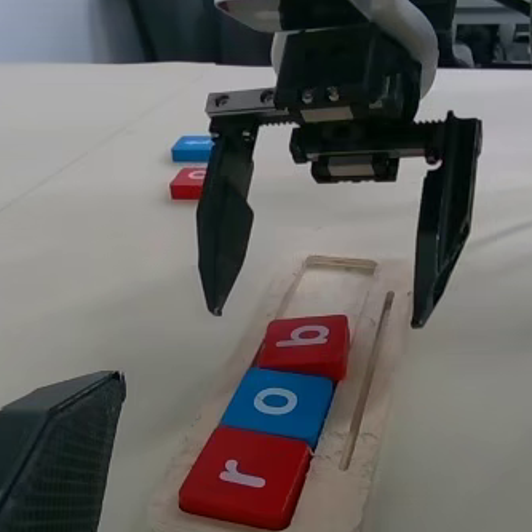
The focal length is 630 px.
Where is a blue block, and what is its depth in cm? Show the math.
Position in the image: (272, 403)
Edge pixels: (235, 392), (325, 415)
Span in the image = √((325 − 235)² + (415 − 392)²) = 93 px
Actual span ≈ 3.0 cm
Distance from the camera = focal length × actual span / span in the image = 630 × 3.0 / 93 = 20.3 cm
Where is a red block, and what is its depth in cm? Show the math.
Position in the image: (248, 475)
Edge pixels: (193, 467), (301, 488)
Span in the image = √((301 − 193)² + (488 − 467)²) = 110 px
Actual span ≈ 3.1 cm
Distance from the camera = focal length × actual span / span in the image = 630 × 3.1 / 110 = 17.8 cm
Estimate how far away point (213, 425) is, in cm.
19.8
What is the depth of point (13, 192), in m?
0.400
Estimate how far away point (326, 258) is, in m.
0.288
